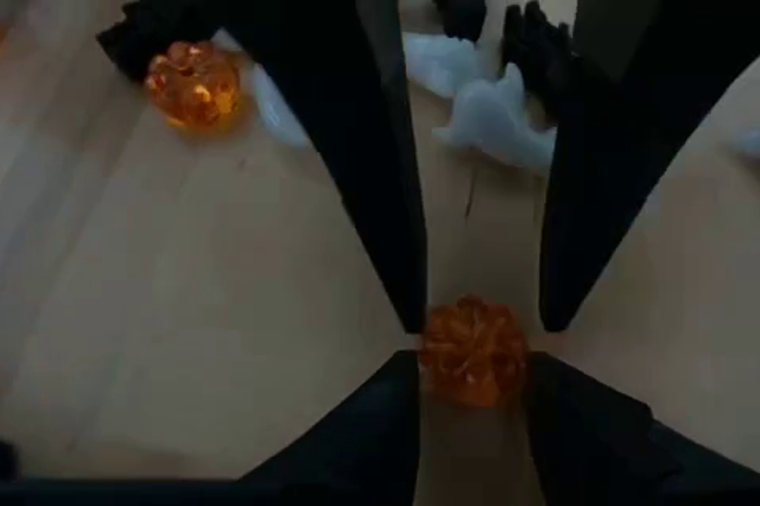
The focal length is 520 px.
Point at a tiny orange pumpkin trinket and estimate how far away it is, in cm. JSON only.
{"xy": [472, 356], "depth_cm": 10.6}
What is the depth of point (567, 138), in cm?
8.7
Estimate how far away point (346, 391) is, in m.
0.113
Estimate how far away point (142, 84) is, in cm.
14.4
